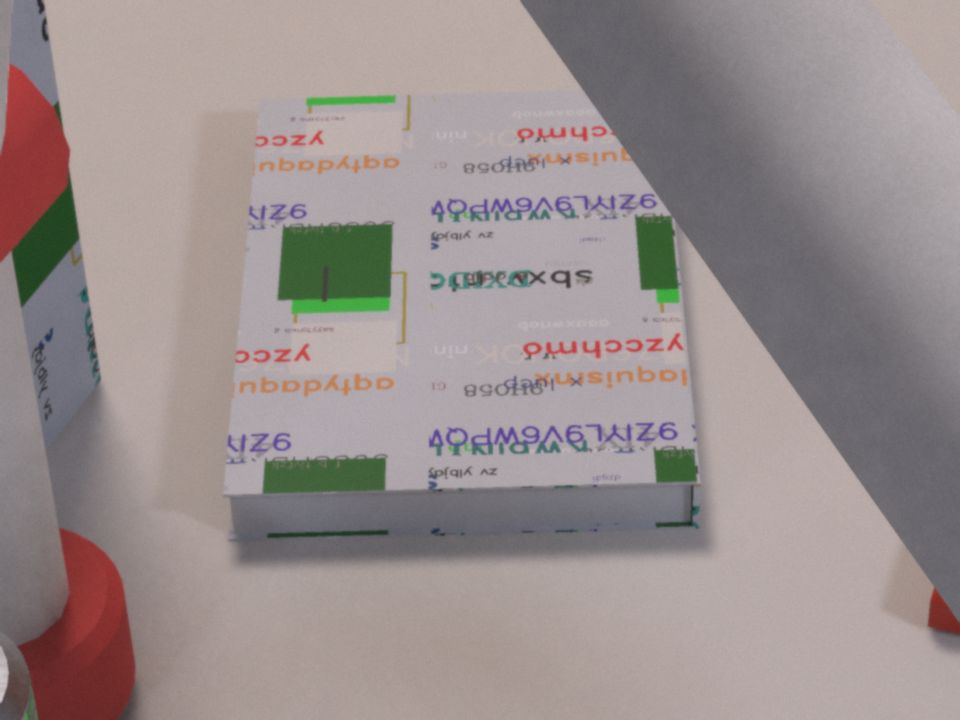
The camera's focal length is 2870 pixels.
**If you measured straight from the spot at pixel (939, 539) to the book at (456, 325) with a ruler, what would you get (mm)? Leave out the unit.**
503

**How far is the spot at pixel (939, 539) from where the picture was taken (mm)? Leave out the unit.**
367

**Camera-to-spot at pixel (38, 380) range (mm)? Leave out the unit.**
838

